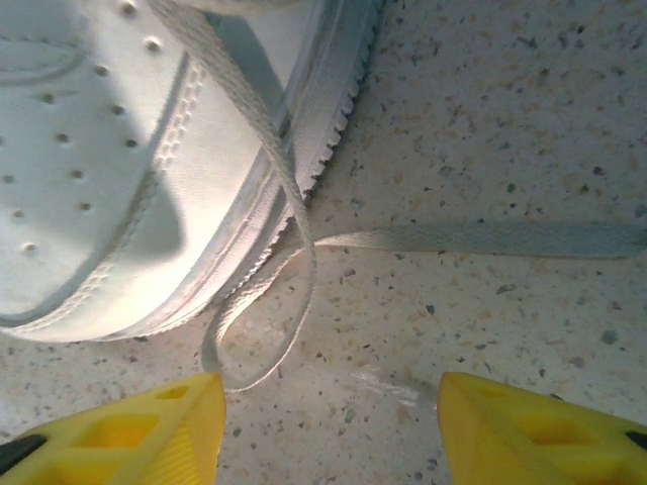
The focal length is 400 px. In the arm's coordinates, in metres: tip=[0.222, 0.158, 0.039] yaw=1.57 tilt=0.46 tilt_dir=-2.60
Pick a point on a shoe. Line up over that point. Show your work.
Shoe: pixel (145, 201)
Going straight down, the gripper lands at: (354, 351)
Gap right in the picture ≈ -0.037 m
Gap up in the picture ≈ 0.045 m
Picture right, in the arm's axes = (cos(yaw), sin(yaw)) = (cos(1.57), sin(1.57)) = (0.001, 1.000)
Picture up, in the arm's axes = (-sin(yaw), cos(yaw)) = (-1.000, 0.001)
Move = gap right · picture right + gap up · picture up = -0.037 · (0.001, 1.000) + 0.045 · (-1.000, 0.001) = (-0.045, -0.037) m
Target = tip + move = (0.222, 0.158) + (-0.045, -0.037) = (0.177, 0.121) m
Length of the move = √((-0.045)² + (-0.037)²) = 0.058 m
Already lined up (within 0.02 m)? 0.058 ≥ 0.02, so no
